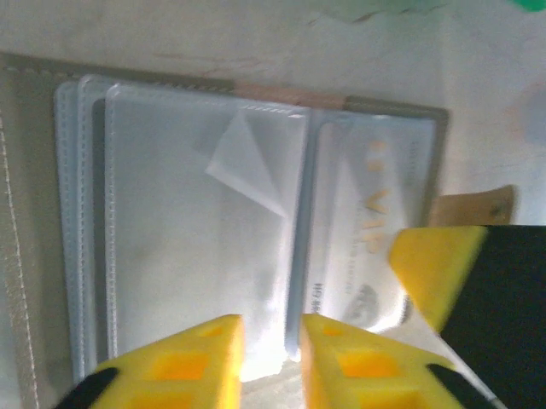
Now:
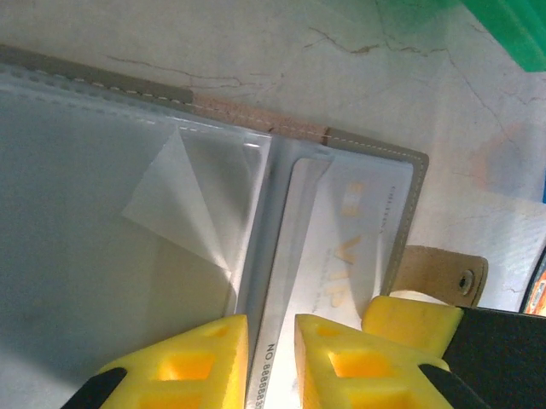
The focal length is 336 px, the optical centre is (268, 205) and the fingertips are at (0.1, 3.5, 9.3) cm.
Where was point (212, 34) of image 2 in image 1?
[229, 25]
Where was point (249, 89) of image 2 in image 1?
[264, 65]
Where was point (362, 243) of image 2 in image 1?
[390, 194]
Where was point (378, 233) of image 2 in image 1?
[405, 184]
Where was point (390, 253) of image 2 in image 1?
[421, 201]
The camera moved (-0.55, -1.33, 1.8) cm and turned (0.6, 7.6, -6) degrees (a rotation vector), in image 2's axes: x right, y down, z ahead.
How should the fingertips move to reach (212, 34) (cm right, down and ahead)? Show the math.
Same point in image 1: (229, 25)
Lens distortion: small
With the camera's turn undone = (229, 25) rotated by (-0.6, -7.6, 6) degrees = (203, 20)
Shift in y = 20 - 34 = -14 px
Pixels from centre = 20 - 205 = -185 px
Depth = (focal length * move down - pixels from centre * move ahead) / shift = (336 * (-1.33) - (-185) * 1.8) / (-14) = (-446.88 - (-333)) / (-14) = -113.88 / (-14) = 8.1 cm
Right of the camera = (x - centre x) * depth / focal length = (212 - 268) * 8.1 / 336 = -1.3 cm
Down from the camera = (y - centre y) * depth / focal length = (34 - 205) * 8.1 / 336 = -4.1 cm
Offset = (right, down, depth) - fingertips = (-1.3, -4.1, 8.1) - (0.1, 3.5, 9.3) = (-1.4, -7.6, -1.2) cm
Is that point where the fingertips would close? no
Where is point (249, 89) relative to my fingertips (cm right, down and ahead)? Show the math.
Same point in image 1: (264, 65)
Lens distortion: small
With the camera's turn undone = (264, 65) rotated by (-0.6, -7.6, 6) degrees = (234, 66)
Shift in y = 66 - 89 = -23 px
Pixels from centre = 66 - 205 = -139 px
Depth = (focal length * move down - pixels from centre * move ahead) / shift = (336 * (-1.33) - (-139) * 1.8) / (-23) = (-446.88 - (-250.2)) / (-23) = -196.68 / (-23) = 8.6 cm
Right of the camera = (x - centre x) * depth / focal length = (249 - 268) * 8.6 / 336 = -0.5 cm
Down from the camera = (y - centre y) * depth / focal length = (89 - 205) * 8.6 / 336 = -3.0 cm
Offset = (right, down, depth) - fingertips = (-0.5, -3.0, 8.6) - (0.1, 3.5, 9.3) = (-0.6, -6.5, -0.7) cm
Is that point where the fingertips would close? no
